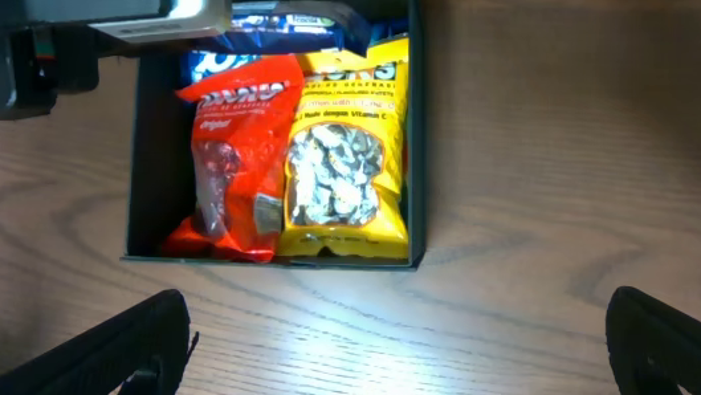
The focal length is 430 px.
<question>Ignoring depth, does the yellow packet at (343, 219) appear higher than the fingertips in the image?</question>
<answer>yes</answer>
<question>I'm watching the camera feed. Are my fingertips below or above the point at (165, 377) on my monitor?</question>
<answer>above</answer>
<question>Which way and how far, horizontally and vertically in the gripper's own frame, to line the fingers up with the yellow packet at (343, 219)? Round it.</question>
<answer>3 centimeters left / 9 centimeters down</answer>
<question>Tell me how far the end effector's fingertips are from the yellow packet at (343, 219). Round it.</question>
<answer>21 centimeters</answer>
